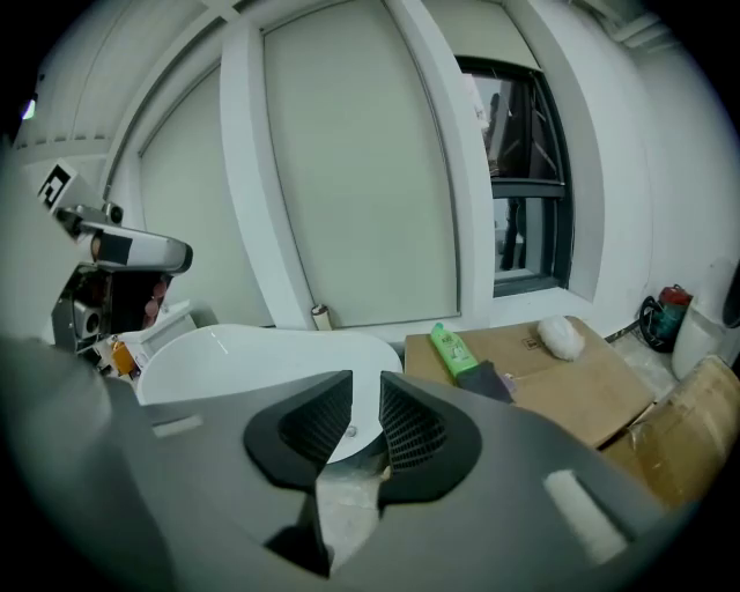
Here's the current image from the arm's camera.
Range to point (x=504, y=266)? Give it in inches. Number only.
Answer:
39.7
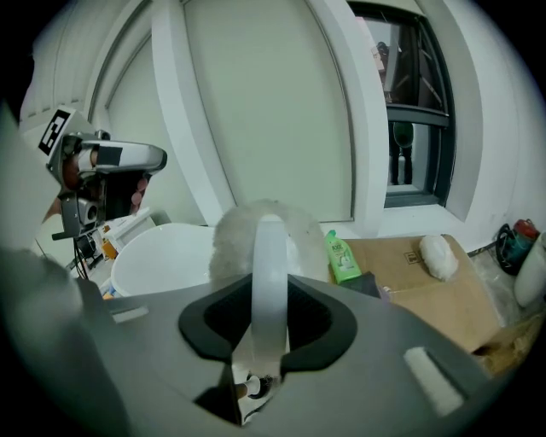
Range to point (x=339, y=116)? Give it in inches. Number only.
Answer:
19.9
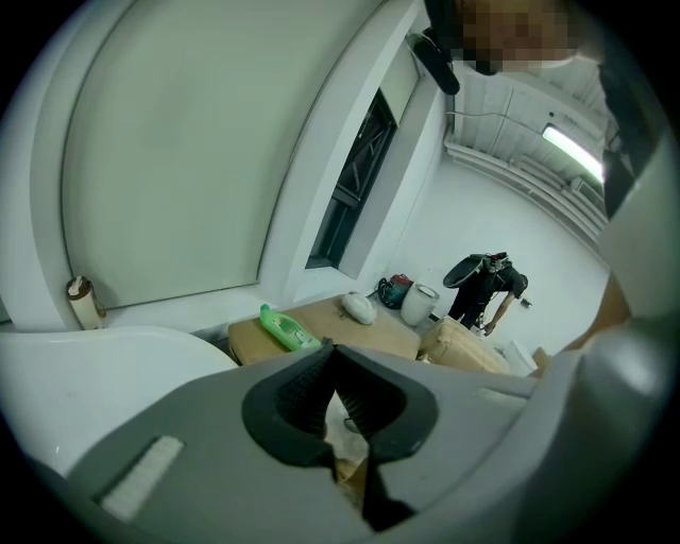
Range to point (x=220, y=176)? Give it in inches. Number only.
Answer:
16.6
